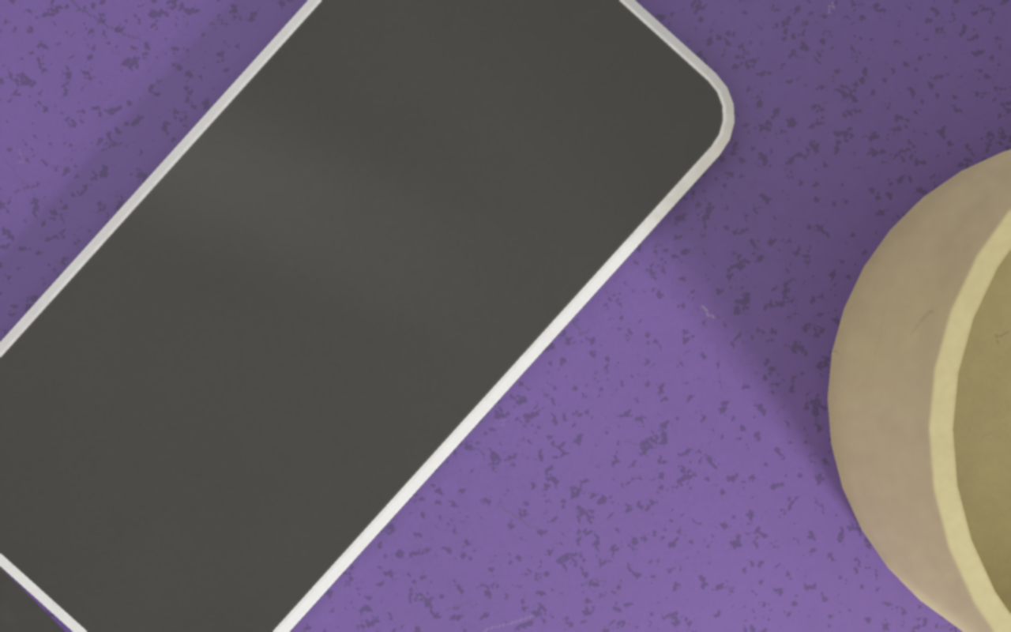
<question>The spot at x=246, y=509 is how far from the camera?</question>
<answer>12.5 in</answer>
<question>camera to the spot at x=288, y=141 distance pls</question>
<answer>12.5 in</answer>
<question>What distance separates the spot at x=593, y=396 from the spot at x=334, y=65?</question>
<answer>2.8 in</answer>
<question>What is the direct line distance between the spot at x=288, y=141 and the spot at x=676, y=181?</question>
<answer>2.6 in</answer>
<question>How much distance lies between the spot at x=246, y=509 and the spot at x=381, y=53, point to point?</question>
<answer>3.1 in</answer>
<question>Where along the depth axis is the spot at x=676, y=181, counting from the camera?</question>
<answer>12.5 in</answer>
